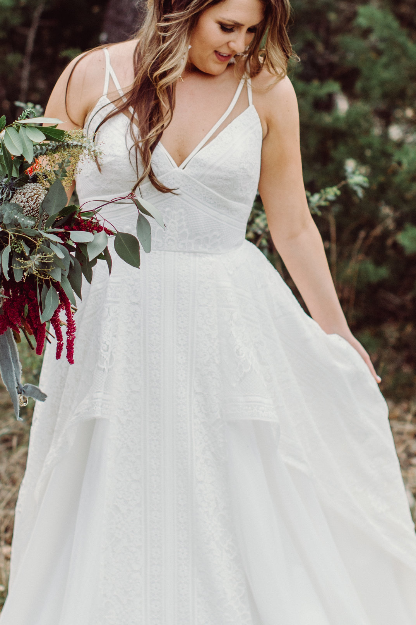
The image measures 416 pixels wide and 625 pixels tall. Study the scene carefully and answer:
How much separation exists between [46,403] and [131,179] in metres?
0.65

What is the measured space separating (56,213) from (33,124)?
20 centimetres

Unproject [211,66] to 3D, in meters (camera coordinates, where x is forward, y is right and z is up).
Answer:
(2.55, 0.01, 0.63)

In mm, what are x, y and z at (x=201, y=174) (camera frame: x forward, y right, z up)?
(2485, -17, 341)

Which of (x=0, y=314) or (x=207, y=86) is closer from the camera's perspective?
(x=0, y=314)

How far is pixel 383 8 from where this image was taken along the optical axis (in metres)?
5.79

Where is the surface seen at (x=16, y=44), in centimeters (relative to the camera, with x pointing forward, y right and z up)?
(642, -125, 173)

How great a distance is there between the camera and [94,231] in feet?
6.97

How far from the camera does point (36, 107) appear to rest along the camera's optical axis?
7.00 ft

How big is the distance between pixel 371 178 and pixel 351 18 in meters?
1.31

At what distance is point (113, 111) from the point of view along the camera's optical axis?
96.7 inches

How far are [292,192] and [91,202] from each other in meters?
0.64

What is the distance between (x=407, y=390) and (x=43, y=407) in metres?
3.58

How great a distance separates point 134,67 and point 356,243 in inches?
136

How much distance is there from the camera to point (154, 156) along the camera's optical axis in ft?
8.05

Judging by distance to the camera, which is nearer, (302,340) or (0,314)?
(0,314)

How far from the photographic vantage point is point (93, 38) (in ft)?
21.8

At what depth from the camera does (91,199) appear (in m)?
2.48

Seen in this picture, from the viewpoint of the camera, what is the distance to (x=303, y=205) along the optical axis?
9.21 feet

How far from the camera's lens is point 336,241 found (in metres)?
5.93
